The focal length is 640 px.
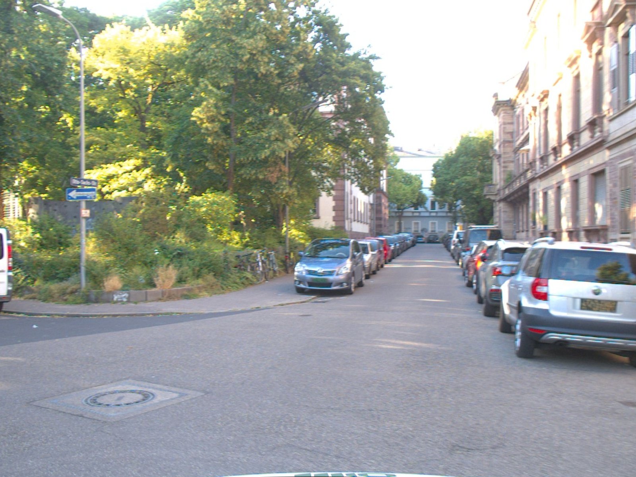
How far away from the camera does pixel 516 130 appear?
54.3 m

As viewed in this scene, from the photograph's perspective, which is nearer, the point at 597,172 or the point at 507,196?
the point at 597,172

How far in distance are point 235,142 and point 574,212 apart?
16.3 meters

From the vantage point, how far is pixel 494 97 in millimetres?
58968

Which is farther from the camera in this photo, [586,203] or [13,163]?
[586,203]

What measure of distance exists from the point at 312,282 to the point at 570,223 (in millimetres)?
18044

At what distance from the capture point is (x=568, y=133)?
28.2 m

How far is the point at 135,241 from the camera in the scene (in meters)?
18.0

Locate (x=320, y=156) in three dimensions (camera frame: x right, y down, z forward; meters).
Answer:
(0.11, -3.90, 31.96)

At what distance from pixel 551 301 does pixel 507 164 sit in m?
48.9

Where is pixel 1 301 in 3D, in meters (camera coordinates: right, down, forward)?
(-7.01, 1.34, 14.18)

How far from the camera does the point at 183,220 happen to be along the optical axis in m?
23.0

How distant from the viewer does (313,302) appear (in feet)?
59.2

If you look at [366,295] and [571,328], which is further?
[366,295]

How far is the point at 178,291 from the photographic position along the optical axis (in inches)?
671

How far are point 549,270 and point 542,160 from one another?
27.1 meters

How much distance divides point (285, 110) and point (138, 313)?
16.9 meters

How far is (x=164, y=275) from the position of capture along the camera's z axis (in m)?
16.8

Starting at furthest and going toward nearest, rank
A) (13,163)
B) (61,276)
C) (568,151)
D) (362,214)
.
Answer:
(362,214) → (568,151) → (13,163) → (61,276)

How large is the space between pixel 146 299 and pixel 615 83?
16116mm

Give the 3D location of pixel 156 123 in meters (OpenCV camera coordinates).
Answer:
(-12.57, -8.50, 49.74)

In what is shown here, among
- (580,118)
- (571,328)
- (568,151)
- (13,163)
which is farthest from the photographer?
(568,151)

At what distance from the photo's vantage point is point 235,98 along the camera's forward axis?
28.3 meters
